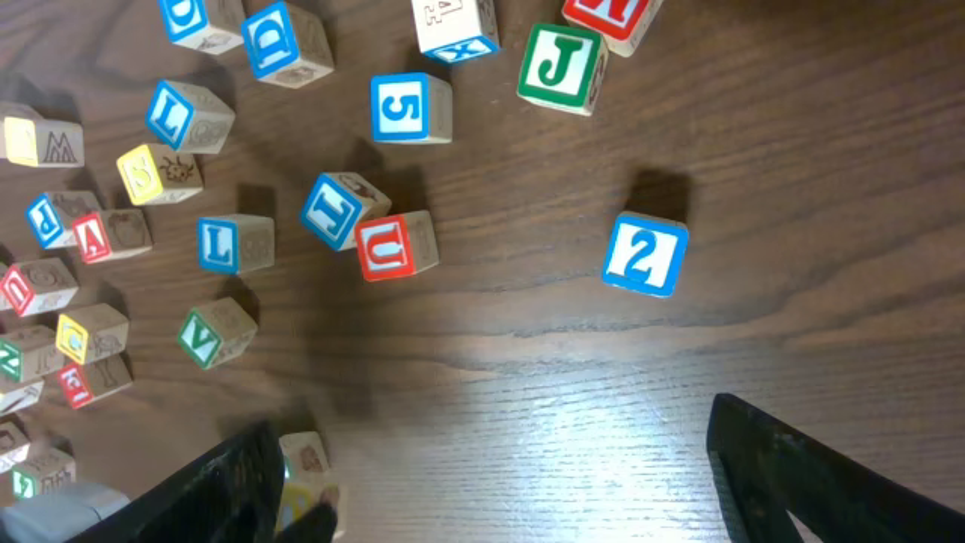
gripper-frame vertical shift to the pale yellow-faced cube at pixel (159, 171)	0.004 m up.
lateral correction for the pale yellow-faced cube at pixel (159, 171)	Left.
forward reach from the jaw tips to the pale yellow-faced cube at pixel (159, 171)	0.215 m.
